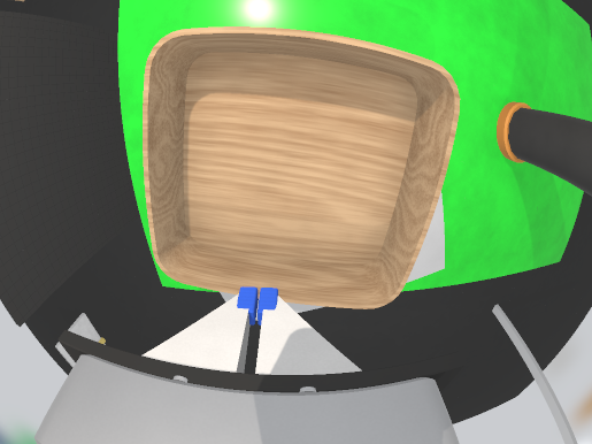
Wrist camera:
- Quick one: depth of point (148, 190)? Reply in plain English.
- Approximately 220 millimeters.
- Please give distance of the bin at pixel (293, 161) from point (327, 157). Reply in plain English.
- Best guess: 40 millimeters.
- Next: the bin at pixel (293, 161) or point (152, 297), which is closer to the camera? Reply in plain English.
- It's the bin at pixel (293, 161).
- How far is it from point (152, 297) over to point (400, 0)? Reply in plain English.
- Roughly 1701 millimeters in a straight line.
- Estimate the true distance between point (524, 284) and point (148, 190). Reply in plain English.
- Approximately 2210 millimeters.
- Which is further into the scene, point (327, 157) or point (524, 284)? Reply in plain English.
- That would be point (524, 284).
